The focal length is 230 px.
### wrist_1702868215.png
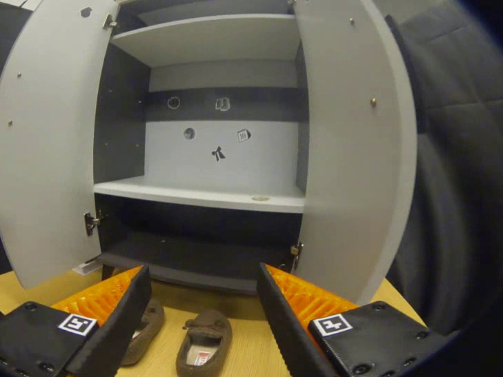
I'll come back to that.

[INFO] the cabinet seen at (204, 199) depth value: 400 mm
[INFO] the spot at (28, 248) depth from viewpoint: 220 mm
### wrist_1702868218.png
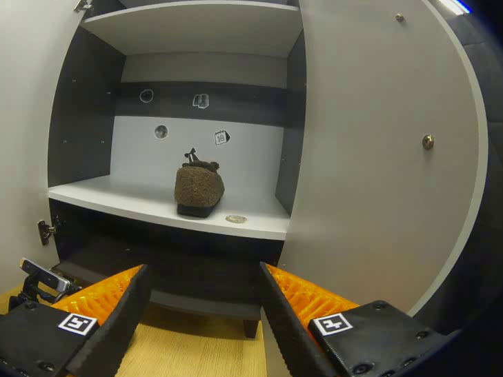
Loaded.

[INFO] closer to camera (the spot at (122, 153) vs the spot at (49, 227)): the spot at (49, 227)
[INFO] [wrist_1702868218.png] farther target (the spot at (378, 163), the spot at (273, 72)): the spot at (273, 72)
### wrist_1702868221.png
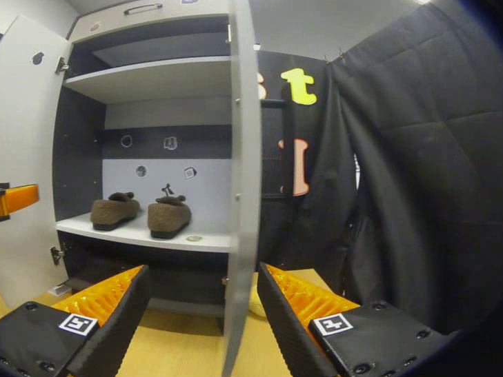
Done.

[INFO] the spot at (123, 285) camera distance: 103 mm
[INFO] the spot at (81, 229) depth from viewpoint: 417 mm
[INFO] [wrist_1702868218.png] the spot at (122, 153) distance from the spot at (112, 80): 260 mm
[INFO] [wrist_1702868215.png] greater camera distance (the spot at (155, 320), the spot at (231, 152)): the spot at (231, 152)
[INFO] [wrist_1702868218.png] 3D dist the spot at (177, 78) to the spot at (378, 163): 599 mm
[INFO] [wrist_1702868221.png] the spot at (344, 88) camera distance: 1124 mm
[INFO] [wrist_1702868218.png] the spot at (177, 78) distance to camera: 540 mm
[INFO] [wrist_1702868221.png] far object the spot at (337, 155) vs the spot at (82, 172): the spot at (337, 155)
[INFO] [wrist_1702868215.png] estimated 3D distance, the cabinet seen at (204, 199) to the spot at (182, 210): 313 mm
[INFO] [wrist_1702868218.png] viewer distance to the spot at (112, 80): 476 mm
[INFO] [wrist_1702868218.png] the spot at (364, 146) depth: 178 mm
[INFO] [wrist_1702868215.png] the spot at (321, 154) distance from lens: 318 mm
